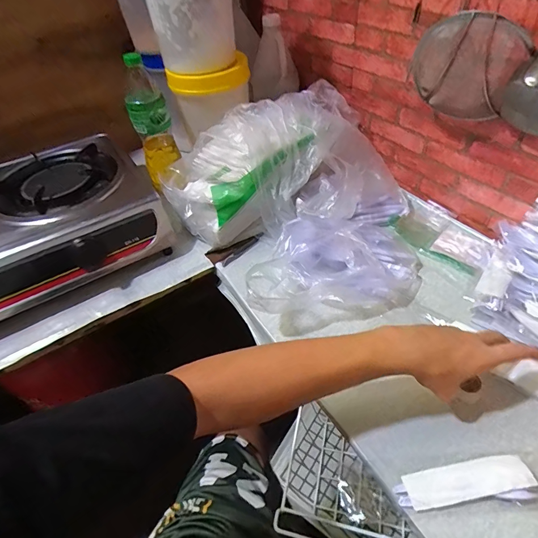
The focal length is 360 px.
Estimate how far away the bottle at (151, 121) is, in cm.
73.2
